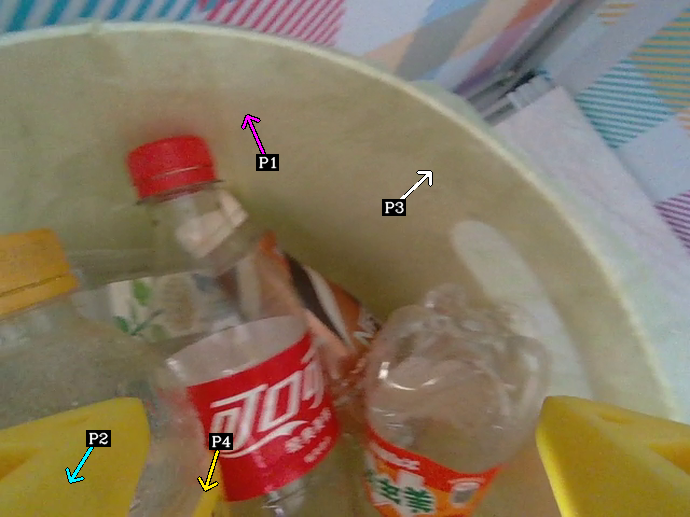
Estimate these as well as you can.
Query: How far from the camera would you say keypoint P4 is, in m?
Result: 0.130
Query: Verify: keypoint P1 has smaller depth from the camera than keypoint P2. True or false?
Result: false
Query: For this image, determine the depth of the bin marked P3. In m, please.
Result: 0.157
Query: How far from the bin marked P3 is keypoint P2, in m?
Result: 0.137
